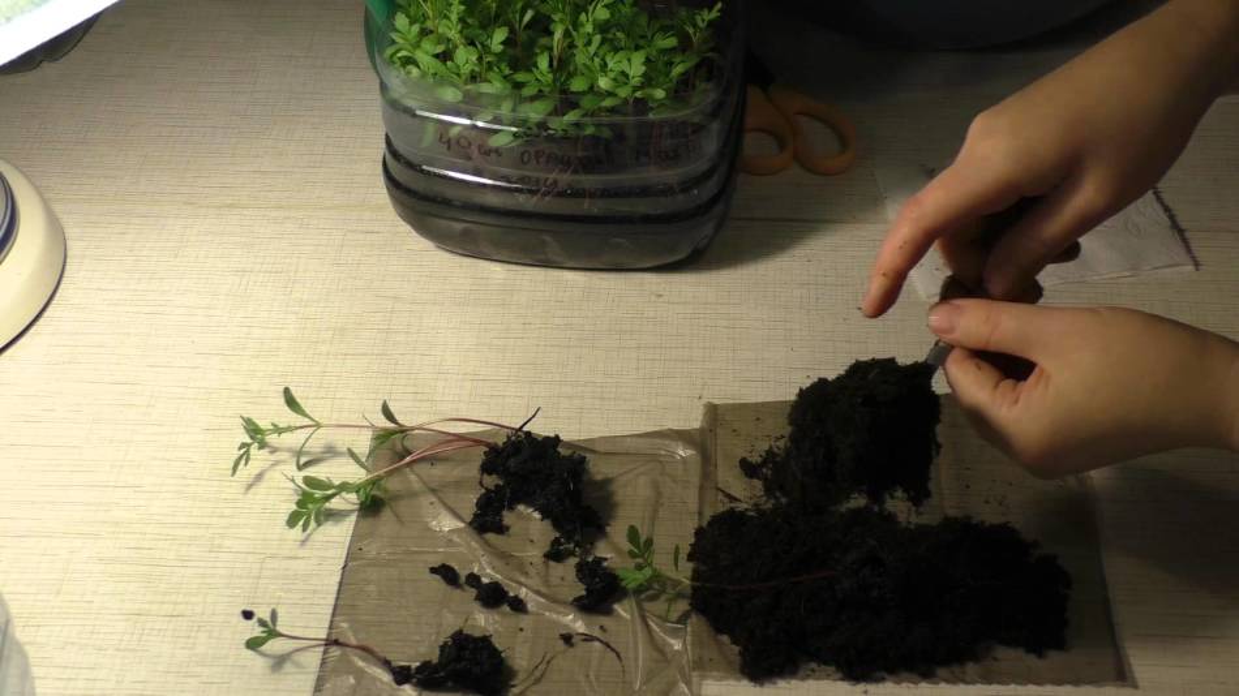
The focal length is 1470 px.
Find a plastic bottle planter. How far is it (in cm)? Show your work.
Location: (565, 174)
Edge pixels: (385, 171), (734, 176)
Apparent span = √((734 − 385)² + (176 − 171)²) = 349 px
Actual span ≈ 14.9 cm
Depth = focal length × actual span ÷ apparent span = 1470 × 14.9 ÷ 349 = 62.8 cm
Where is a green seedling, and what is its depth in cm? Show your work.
Location: (360, 486)
Edge pixels: (232, 473), (532, 419)
Apparent span = √((532 − 232)² + (473 − 419)²) = 305 px
Actual span ≈ 12.3 cm
Depth = focal length × actual span ÷ apparent span = 1470 × 12.3 ÷ 305 = 59.3 cm
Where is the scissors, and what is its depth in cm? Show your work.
Location: (788, 127)
Edge pixels: (746, 69), (844, 171)
Apparent span = √((844 − 746)² + (171 − 69)²) = 141 px
Actual span ≈ 6.8 cm
Depth = focal length × actual span ÷ apparent span = 1470 × 6.8 ÷ 141 = 70.9 cm
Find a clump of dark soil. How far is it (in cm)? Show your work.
Location: (871, 591)
Edge pixels: (694, 580), (1064, 598)
Apparent span = √((1064 − 694)² + (598 − 580)²) = 370 px
Actual span ≈ 13.9 cm
Depth = focal length × actual span ÷ apparent span = 1470 × 13.9 ÷ 370 = 55.2 cm
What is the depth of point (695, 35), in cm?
61.0
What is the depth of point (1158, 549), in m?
0.58
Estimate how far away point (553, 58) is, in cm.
60.7
